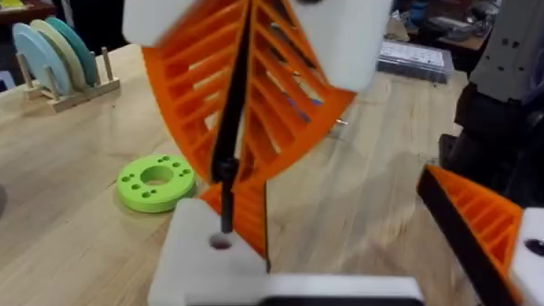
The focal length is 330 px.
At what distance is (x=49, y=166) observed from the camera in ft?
1.360

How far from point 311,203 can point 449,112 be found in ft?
1.369

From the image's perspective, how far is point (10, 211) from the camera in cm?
35.0

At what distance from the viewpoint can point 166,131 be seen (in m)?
0.505

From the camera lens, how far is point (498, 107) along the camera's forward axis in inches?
15.03

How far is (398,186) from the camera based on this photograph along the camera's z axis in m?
0.459

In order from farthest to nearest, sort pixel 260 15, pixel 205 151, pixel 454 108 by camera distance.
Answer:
pixel 454 108
pixel 205 151
pixel 260 15

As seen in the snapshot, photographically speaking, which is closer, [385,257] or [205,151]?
[205,151]

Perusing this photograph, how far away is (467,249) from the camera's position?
0.182 m

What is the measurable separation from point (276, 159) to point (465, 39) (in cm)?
143.9

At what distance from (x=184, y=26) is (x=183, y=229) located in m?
0.080

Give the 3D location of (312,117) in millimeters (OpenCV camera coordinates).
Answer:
(16, -14, 131)

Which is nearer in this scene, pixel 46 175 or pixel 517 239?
pixel 517 239

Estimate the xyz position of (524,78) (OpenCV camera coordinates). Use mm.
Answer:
(260, -76, 349)

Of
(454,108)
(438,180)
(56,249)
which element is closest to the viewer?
(438,180)

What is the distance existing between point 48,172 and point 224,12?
38.5cm

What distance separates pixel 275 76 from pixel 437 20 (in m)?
1.461

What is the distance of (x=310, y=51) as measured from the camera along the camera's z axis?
0.122 metres

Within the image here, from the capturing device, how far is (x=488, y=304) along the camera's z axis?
0.140 m

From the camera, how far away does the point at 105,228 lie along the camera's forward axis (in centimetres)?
34.7

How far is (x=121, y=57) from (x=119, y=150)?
35.4 cm

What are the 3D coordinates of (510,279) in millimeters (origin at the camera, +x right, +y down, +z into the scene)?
(94, 50, 132)
